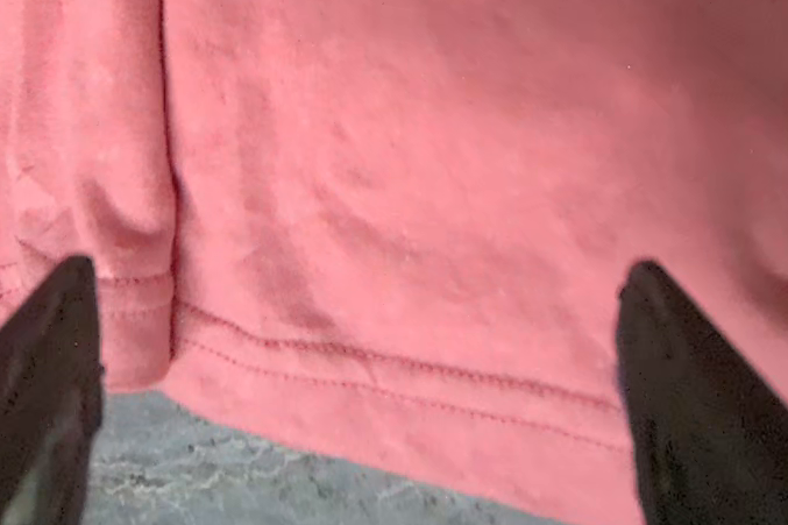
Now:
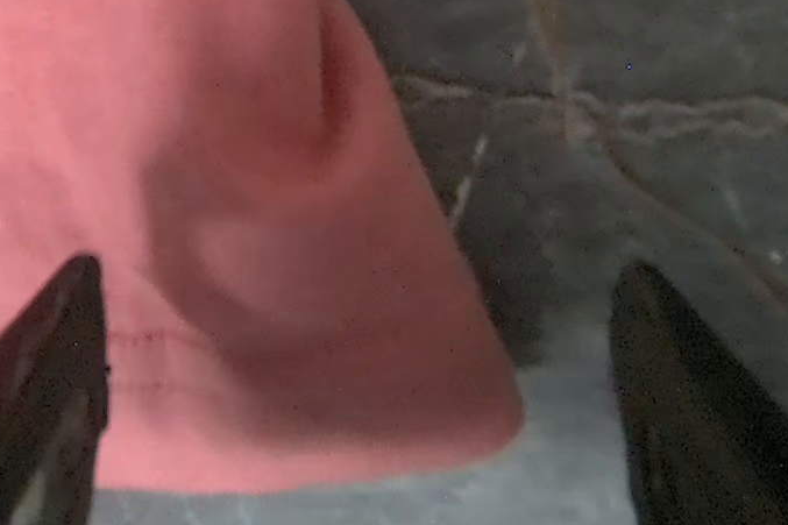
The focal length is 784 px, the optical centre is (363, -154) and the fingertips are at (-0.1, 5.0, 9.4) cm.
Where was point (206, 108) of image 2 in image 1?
[713, 242]
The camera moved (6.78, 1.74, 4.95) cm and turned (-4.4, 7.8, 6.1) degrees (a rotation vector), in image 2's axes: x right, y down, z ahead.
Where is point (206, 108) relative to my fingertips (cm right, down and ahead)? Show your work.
Match in image 1: (713, 242)
Lens distortion: small
With the camera's turn undone = (713, 242) rotated by (4.4, -7.8, -6.1) degrees = (616, 121)
Parallax in x = 616 − 206 = 410 px
Pixels from centre = 616 − 363 = 253 px
Depth = (focal length × move right − pixels from centre × move ahead) ÷ parallax = (784 × 6.78 − 253 × 4.95) ÷ 410 = (5315.52 − 1252.35) ÷ 410 = 4063.17 ÷ 410 = 9.9 cm
Right of the camera ≈ -2.0 cm
Down from the camera ≈ 3.1 cm
Offset = (right, down, depth) − fingertips = (-2.0, 3.1, 9.9) − (-0.1, 5.0, 9.4) = (-1.9, -1.9, 0.5) cm
Would the fingertips close on that exact spot? maybe
